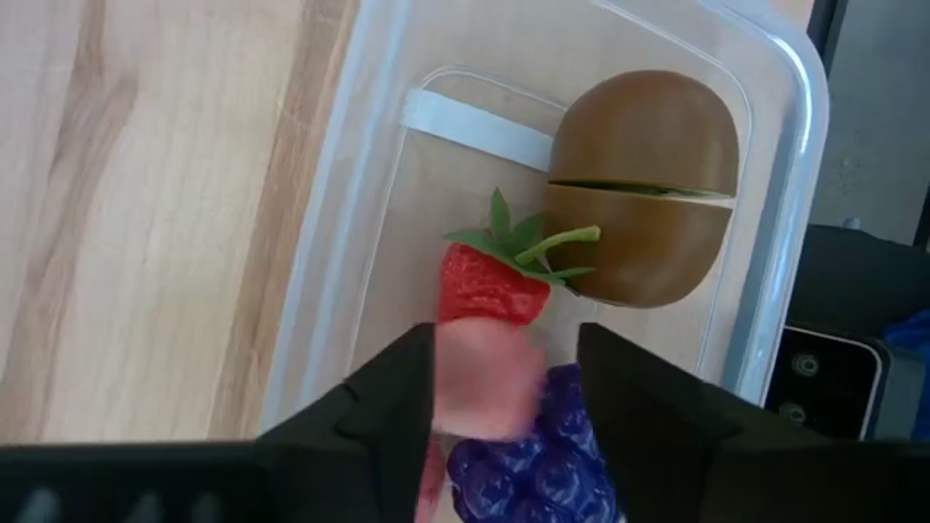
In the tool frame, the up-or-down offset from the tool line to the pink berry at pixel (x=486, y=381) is 0.5 inches down.
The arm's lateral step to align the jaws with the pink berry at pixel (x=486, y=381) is 0.2 inches left.
